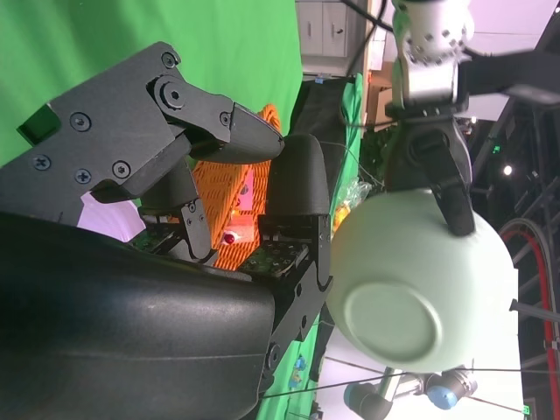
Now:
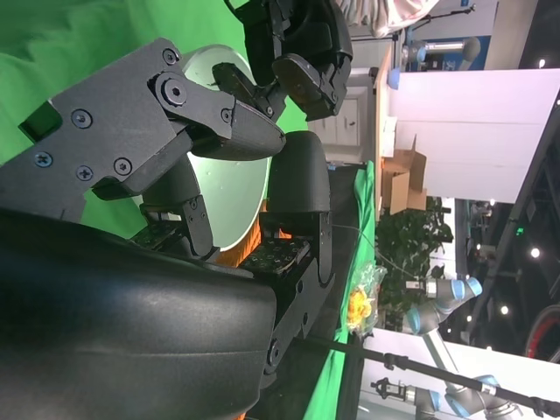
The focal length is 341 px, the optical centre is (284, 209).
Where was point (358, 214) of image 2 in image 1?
[345, 131]
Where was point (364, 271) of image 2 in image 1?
[349, 187]
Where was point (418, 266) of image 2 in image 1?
hidden
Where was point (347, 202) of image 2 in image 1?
[334, 118]
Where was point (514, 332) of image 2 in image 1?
hidden
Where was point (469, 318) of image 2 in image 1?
hidden
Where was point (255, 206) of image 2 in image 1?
hidden
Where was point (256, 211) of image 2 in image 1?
hidden
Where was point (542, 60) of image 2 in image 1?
out of view
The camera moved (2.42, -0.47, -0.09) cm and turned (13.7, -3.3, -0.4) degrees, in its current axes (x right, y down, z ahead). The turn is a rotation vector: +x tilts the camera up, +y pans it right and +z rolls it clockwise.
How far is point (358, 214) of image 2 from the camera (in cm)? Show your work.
In image 1: (345, 131)
Lens distortion: small
With the camera's turn undone = (345, 131) rotated by (-13.7, 3.3, 0.4) degrees = (364, 214)
Parallax in x = 364 - 358 = 6 px, too small to triangulate
Depth by eye ≈ 134.0 cm
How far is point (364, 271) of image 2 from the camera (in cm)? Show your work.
In image 1: (349, 187)
Lens distortion: small
With the camera's turn undone = (349, 187) rotated by (-13.7, 3.3, 0.4) degrees = (371, 270)
Parallax in x = 371 - 364 = 7 px, too small to triangulate
Depth by eye ≈ 122.4 cm
